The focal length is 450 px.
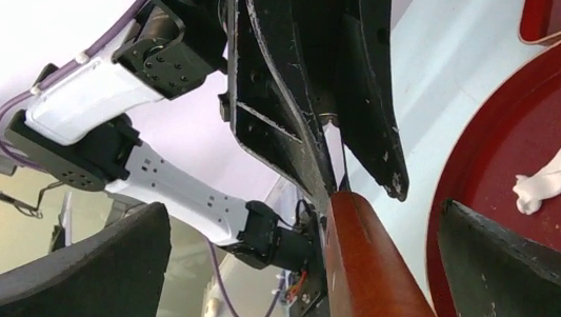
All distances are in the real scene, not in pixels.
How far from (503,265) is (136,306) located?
0.090m

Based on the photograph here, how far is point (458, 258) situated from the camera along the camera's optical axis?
0.125 m

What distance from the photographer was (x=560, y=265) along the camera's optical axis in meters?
0.088

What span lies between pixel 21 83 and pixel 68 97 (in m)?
0.546

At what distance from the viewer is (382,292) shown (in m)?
0.084

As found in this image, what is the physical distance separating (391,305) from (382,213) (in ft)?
1.741

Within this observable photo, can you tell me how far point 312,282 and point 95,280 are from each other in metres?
0.623

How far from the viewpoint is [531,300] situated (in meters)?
0.085

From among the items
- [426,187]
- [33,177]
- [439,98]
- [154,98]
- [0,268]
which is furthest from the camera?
[0,268]

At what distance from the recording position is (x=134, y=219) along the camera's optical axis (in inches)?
4.82

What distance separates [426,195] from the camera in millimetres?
522

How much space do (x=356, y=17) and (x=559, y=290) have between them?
0.174 metres

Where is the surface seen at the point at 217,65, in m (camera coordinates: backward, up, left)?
(-0.342, 0.069, 0.047)

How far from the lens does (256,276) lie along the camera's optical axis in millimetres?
942

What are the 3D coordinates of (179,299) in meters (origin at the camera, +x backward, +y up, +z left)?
(-1.802, -0.553, 0.394)

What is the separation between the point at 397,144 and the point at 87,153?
16.27 inches

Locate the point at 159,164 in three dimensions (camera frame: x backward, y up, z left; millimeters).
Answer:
(-594, -8, 155)

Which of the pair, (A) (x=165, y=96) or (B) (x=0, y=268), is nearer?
(A) (x=165, y=96)

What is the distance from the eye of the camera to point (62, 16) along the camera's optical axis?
32.09 inches

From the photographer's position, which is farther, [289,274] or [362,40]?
[289,274]

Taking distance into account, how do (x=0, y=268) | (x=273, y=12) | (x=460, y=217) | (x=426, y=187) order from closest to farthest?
(x=460, y=217) → (x=273, y=12) → (x=426, y=187) → (x=0, y=268)

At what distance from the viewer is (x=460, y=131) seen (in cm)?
50.8

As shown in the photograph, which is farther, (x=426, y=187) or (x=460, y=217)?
(x=426, y=187)
